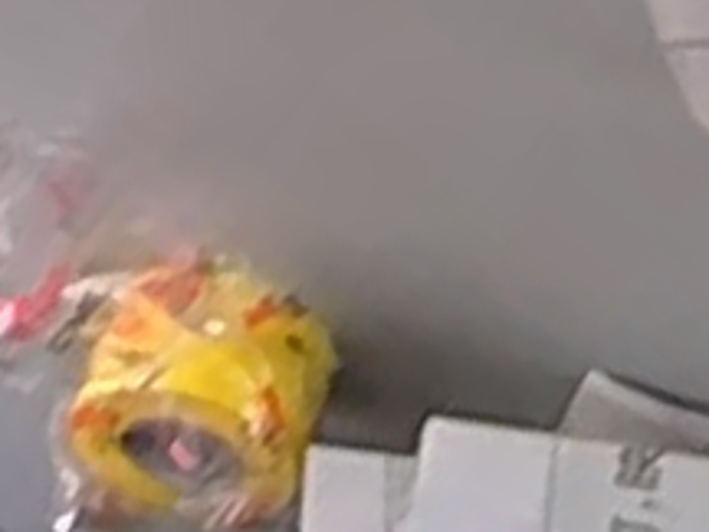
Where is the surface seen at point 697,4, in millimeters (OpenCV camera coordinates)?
(74, -57, 451)

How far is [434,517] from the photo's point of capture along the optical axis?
64.4 centimetres

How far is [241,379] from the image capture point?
659 millimetres

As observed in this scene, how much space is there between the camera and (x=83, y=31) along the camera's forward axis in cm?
59.6

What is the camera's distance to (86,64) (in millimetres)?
606

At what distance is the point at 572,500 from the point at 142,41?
0.195m

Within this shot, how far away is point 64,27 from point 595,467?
215 millimetres

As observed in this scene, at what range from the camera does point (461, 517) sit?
0.645m

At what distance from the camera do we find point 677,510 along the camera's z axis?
0.648 m

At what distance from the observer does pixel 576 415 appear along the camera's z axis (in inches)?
27.49

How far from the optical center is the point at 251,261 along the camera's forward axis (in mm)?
663

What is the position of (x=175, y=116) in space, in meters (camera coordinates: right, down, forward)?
(-0.052, -0.044, 0.611)

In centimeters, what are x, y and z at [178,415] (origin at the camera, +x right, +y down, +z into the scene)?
(-5.5, 4.6, 65.4)

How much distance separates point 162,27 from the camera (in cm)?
58.7
